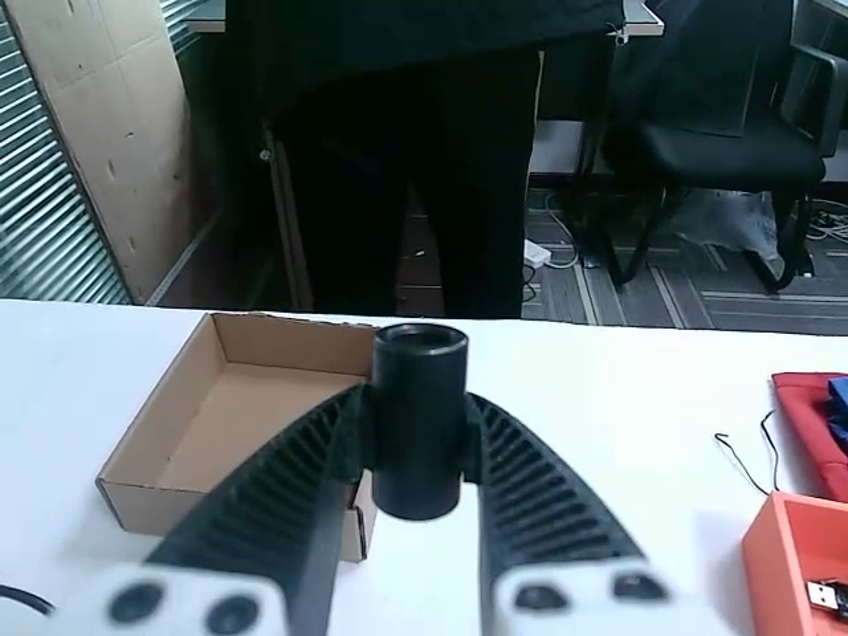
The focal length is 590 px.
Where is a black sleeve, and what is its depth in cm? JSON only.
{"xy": [420, 398], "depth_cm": 11.8}
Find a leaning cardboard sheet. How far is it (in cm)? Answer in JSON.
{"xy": [93, 159], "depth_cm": 104.1}
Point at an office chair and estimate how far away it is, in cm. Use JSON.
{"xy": [722, 121], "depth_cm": 154.4}
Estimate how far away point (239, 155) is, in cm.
160.8
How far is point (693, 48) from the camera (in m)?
1.47
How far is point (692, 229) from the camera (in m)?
1.74
